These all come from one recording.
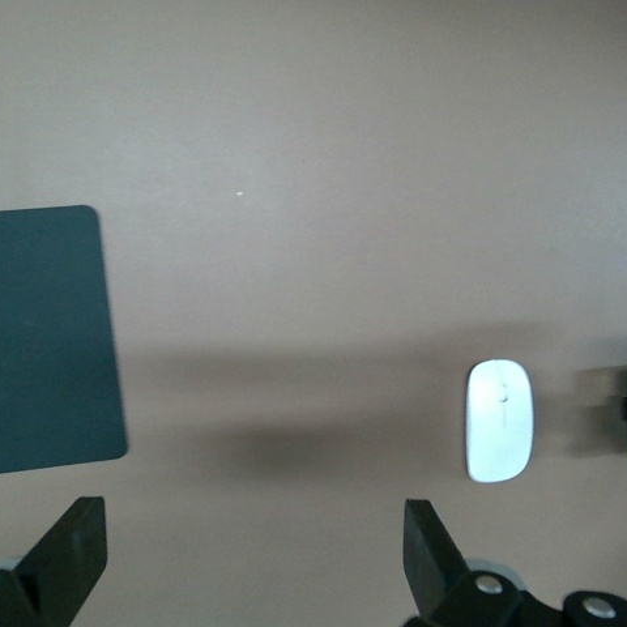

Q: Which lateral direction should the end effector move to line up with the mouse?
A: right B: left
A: A
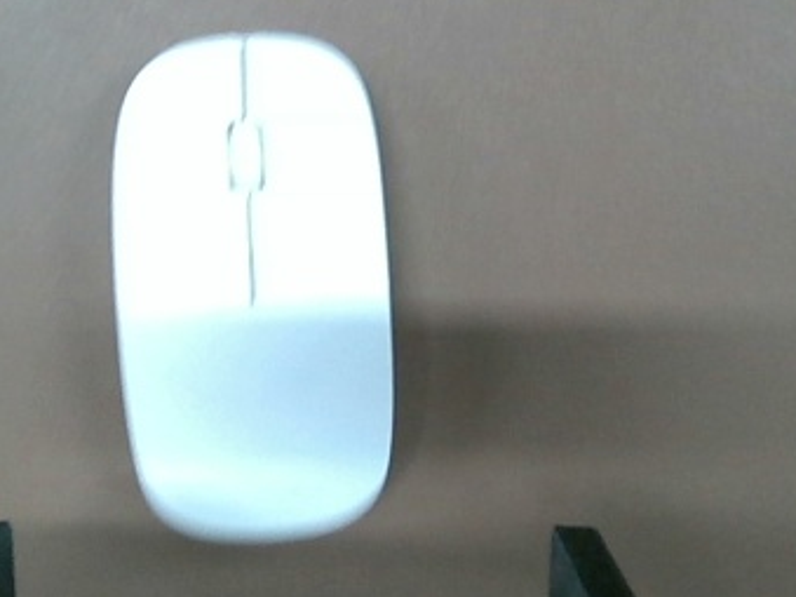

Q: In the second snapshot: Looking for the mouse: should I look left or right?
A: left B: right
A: A
